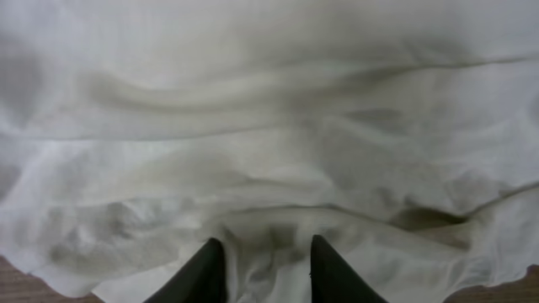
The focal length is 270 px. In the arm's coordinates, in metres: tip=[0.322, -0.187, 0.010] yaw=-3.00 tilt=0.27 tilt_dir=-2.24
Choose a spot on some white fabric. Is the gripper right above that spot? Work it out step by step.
White fabric: at (257, 123)
Where the gripper would land: (260, 229)
Gap right in the picture ~ 0.000 m
Gap up in the picture ~ 0.041 m
Picture right, in the arm's axes = (cos(yaw), sin(yaw)) = (cos(-3.00), sin(-3.00)) = (-0.990, -0.141)
Picture up, in the arm's axes = (-sin(yaw), cos(yaw)) = (0.141, -0.990)
Move = gap right * picture right + gap up * picture up = 0.000 * (-0.990, -0.141) + 0.041 * (0.141, -0.990) = (0.006, -0.041) m
Goal = tip + move = (0.322, -0.187) + (0.006, -0.041) = (0.328, -0.228) m
Length of the move = sqrt(0.006**2 + (-0.041)**2) = 0.041 m
Lined up (within 0.02 m)? 0.041 >= 0.02, so no
